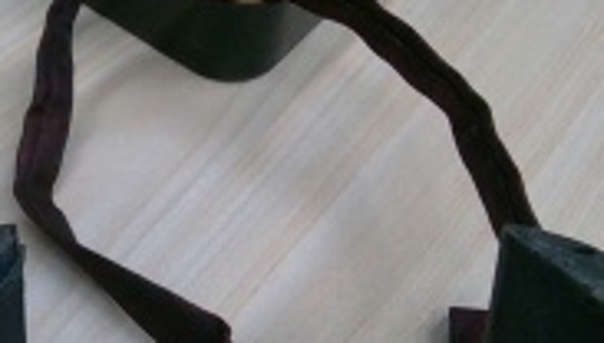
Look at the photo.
Operator: Could you work out the distance between point <503, 31> and the wooden tray at <206, 14>? In m, please. Digits only.
Robot: 0.110
Operator: What's the camera's distance to the wooden tray at <206, 14>? In m, please. Digits only.
Robot: 0.198
Operator: distance from point <265, 314> to point <500, 80>? In m, please. Digits only.
Robot: 0.116
